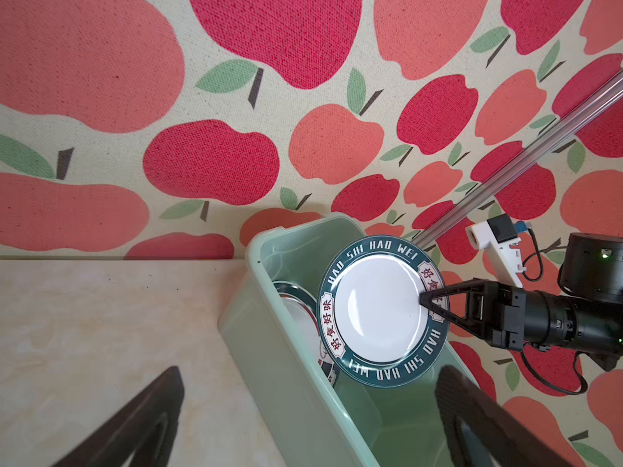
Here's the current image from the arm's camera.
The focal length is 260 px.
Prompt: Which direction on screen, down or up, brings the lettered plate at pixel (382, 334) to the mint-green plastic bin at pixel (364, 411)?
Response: down

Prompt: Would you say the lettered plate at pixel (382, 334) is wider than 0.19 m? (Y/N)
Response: N

